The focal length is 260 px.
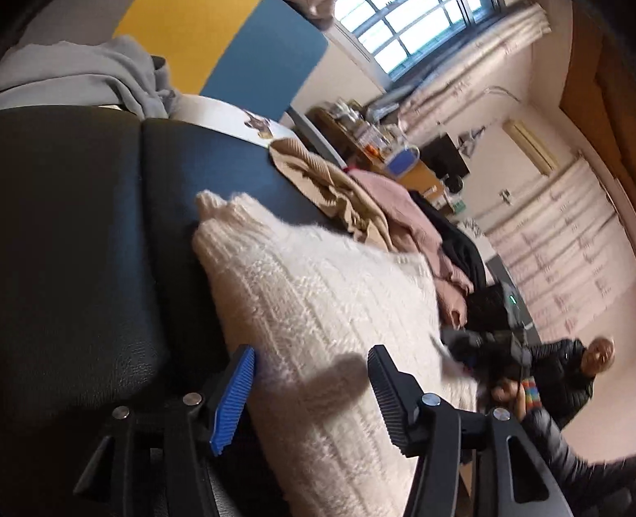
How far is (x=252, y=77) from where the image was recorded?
70.7cm

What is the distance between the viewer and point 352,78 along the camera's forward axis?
3.992ft

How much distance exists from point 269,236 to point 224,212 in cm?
4.0

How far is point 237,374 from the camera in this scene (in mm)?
92

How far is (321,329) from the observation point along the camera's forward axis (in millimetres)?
129

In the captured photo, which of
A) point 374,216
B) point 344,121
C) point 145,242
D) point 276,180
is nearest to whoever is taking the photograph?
point 145,242

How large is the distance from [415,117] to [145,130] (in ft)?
5.594

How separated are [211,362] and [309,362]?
75 mm

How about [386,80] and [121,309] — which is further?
[386,80]

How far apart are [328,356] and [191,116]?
682 millimetres

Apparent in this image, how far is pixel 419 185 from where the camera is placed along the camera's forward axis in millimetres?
2151

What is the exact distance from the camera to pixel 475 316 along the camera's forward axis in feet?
1.026

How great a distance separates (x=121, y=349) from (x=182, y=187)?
17.2 centimetres

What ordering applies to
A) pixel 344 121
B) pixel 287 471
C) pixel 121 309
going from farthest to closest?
pixel 344 121 → pixel 121 309 → pixel 287 471

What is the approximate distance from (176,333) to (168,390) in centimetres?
4.0

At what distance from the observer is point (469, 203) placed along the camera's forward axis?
265.7cm

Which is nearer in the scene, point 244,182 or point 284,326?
point 284,326

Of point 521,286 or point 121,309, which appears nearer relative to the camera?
point 121,309

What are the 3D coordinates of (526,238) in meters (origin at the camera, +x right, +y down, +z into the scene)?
(2.461, -0.293, 2.230)

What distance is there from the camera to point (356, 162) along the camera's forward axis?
123.7 centimetres

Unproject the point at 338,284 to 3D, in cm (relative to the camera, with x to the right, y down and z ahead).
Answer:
(1.3, 1.7, 16.1)

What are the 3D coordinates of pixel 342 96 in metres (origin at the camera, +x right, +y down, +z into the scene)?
(0.149, -0.980, 1.292)

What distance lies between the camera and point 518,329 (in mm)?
225
